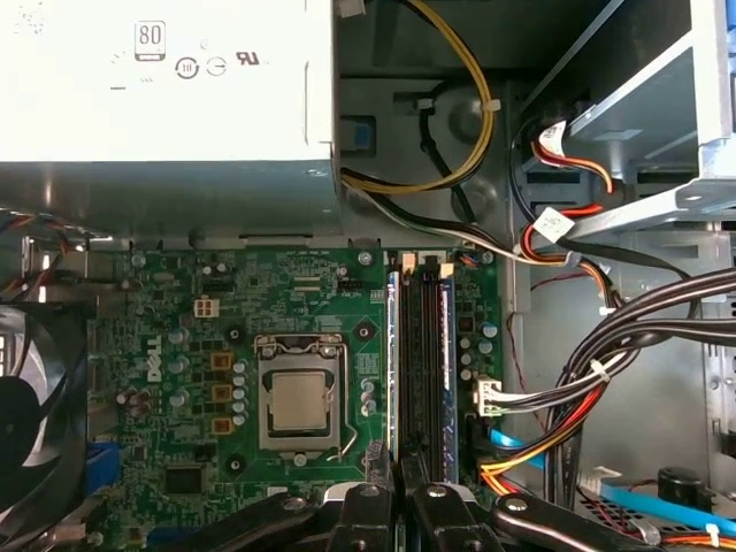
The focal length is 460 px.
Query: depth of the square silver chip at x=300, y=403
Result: Close to 10.2 inches.
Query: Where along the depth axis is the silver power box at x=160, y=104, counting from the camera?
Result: 5.0 inches.
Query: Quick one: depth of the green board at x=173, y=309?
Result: Maybe 10.4 inches.
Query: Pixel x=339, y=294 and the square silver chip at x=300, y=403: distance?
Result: Just about 2.6 inches.
